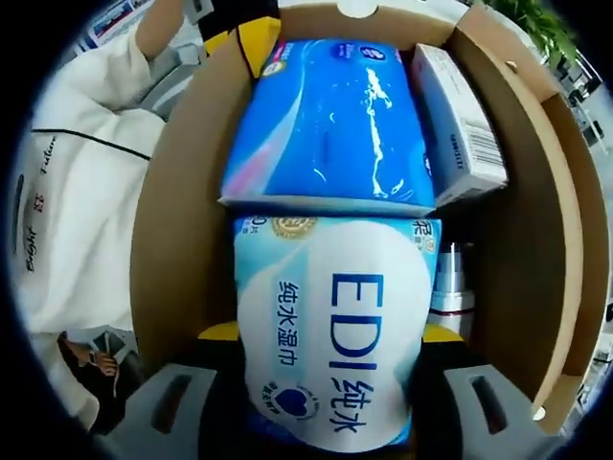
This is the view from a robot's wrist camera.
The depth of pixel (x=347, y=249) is 2.8 inches.
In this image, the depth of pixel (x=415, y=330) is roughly 2.6 inches.
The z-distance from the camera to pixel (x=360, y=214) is 3.4 inches.
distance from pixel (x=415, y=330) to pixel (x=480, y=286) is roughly 2.7 inches
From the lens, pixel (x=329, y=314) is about 2.6 inches away.
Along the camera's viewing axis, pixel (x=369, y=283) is 2.6 inches out.
